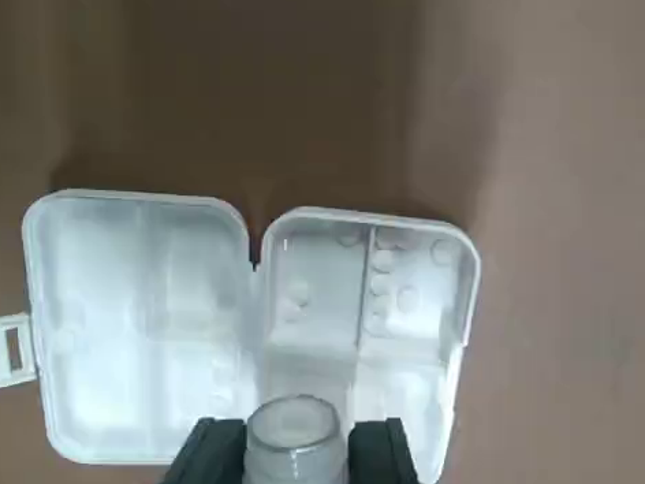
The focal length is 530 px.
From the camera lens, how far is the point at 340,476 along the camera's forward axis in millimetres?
124

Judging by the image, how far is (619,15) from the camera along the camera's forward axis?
0.556ft

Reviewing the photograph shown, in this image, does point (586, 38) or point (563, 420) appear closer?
point (586, 38)

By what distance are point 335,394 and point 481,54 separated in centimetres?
13.0

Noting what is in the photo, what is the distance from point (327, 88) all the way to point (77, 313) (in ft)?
0.393

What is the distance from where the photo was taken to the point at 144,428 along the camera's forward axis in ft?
0.682

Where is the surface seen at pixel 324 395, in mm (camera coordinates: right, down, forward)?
(1, 59, 198)

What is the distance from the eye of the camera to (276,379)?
199 millimetres

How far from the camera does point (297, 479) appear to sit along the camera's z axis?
0.118 m

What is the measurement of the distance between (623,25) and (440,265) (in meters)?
0.096

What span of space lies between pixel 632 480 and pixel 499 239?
0.130 m

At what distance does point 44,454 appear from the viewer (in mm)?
235

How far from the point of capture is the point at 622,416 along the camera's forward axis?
212 millimetres

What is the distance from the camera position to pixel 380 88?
0.181 meters

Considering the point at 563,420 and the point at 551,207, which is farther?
the point at 563,420

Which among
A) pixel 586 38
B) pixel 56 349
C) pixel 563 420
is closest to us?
pixel 586 38

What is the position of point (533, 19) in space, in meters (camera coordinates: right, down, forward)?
(0.068, -0.071, 0.172)

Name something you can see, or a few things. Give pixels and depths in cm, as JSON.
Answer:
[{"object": "medicine box", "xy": [248, 321], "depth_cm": 19.3}]
